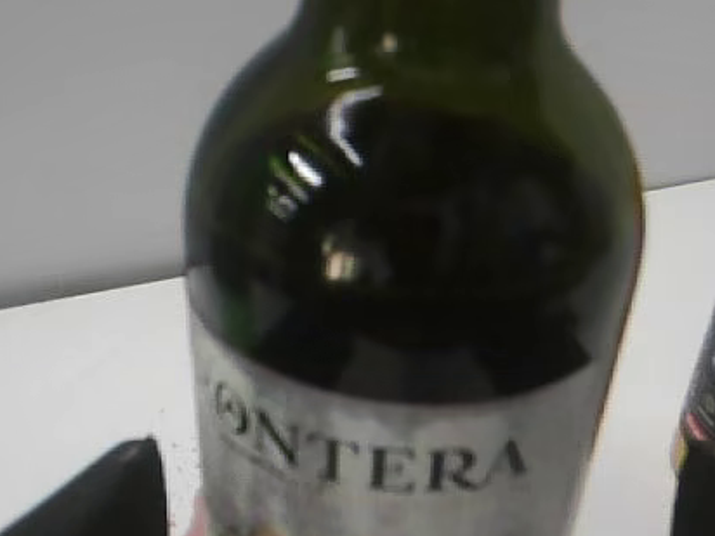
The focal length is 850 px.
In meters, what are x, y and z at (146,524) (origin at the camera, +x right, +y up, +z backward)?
(-0.027, -0.033, -0.111)

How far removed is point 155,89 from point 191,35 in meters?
0.023

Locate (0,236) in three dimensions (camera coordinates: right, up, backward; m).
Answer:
(-0.129, 0.011, -0.319)

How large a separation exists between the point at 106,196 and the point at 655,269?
0.744 feet

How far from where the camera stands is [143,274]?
34.7 cm

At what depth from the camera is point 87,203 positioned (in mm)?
321

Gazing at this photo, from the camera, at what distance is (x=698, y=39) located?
386mm

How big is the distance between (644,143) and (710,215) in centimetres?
4.8

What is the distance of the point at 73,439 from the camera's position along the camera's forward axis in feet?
0.877

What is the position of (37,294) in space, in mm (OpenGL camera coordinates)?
(-123, -10, -337)

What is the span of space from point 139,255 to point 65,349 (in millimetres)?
52

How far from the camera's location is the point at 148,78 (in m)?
0.307

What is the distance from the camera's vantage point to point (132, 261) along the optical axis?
0.340 m

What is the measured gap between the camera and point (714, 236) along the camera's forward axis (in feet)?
1.289

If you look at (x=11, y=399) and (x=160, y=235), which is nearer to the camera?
(x=11, y=399)

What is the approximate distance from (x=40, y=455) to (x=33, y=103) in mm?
119

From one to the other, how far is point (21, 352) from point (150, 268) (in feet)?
0.205

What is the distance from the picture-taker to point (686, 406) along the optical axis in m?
0.256

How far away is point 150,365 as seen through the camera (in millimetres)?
298
